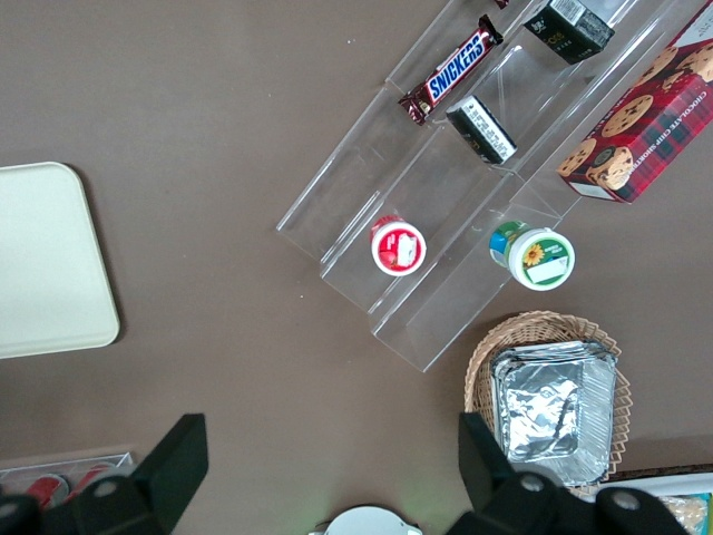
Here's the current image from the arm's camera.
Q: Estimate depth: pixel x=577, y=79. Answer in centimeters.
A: The depth is 53.3 centimeters.
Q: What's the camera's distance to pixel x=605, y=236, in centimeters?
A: 61.8 centimeters, roughly.
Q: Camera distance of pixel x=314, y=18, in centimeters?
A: About 53.6 centimeters.
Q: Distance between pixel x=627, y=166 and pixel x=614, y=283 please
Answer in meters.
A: Around 0.329 meters.
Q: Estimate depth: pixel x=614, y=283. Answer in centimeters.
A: Somewhere near 63.6 centimeters.
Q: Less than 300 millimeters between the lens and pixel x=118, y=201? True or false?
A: False
